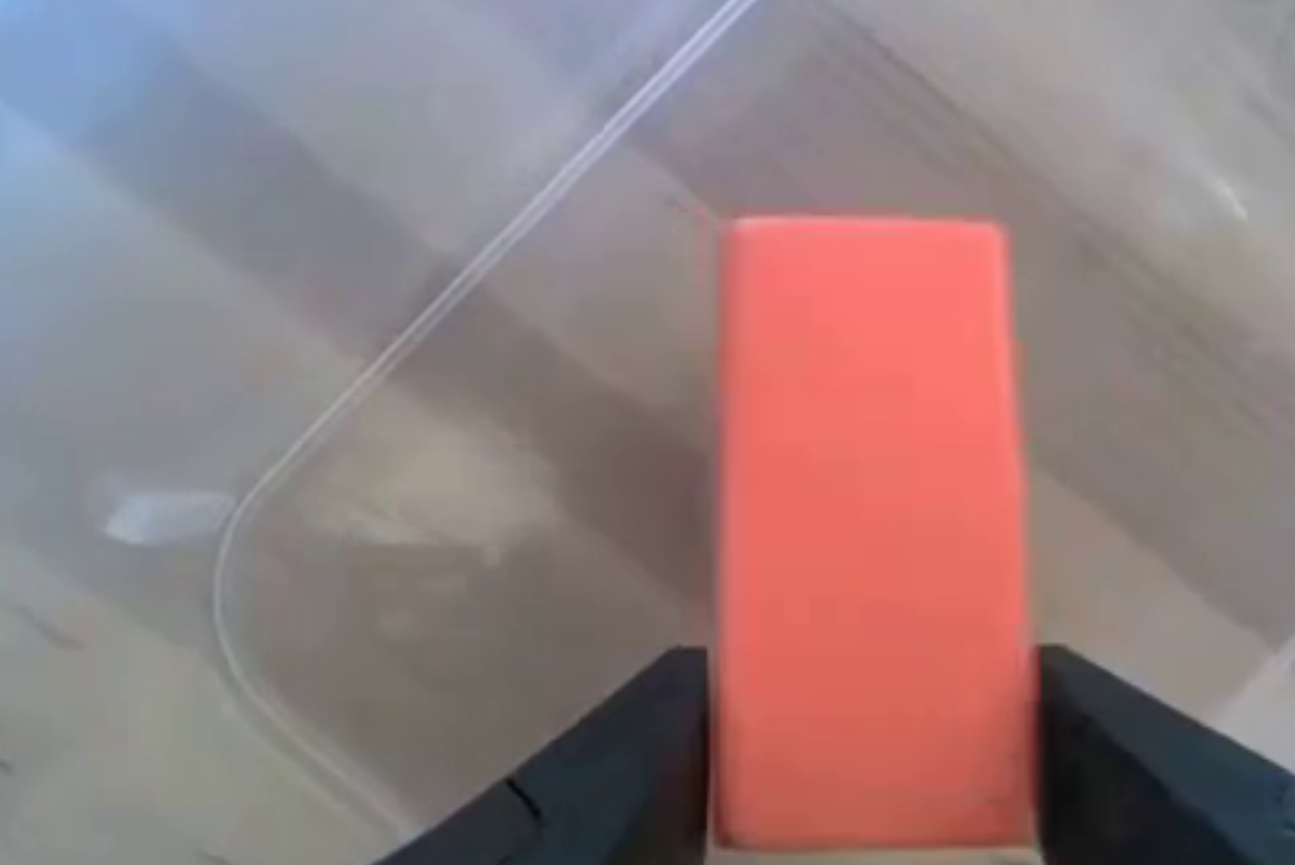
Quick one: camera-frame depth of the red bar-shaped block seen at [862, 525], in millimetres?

102 mm

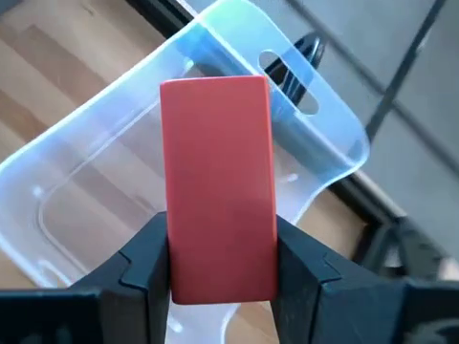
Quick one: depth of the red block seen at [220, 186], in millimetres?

84 mm

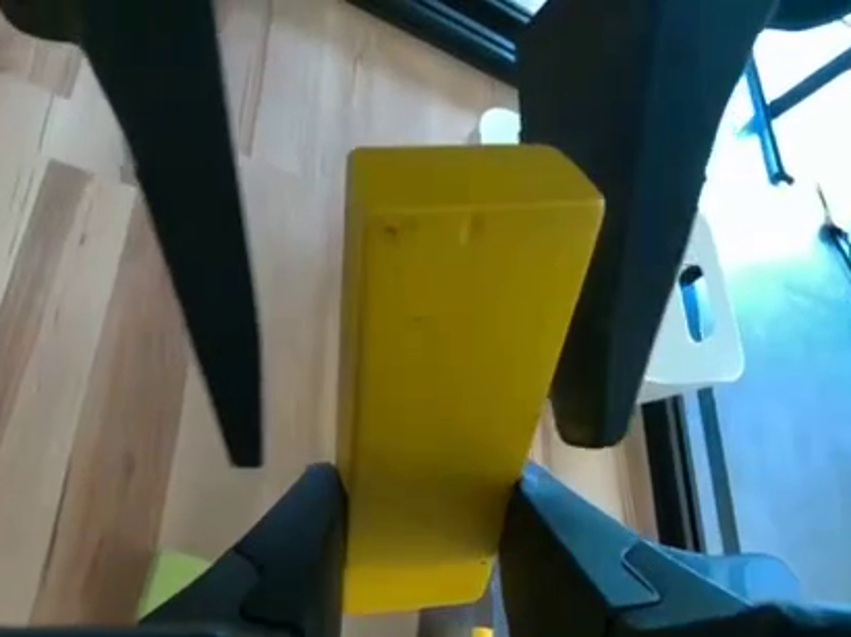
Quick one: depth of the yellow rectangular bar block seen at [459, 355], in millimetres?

81 mm

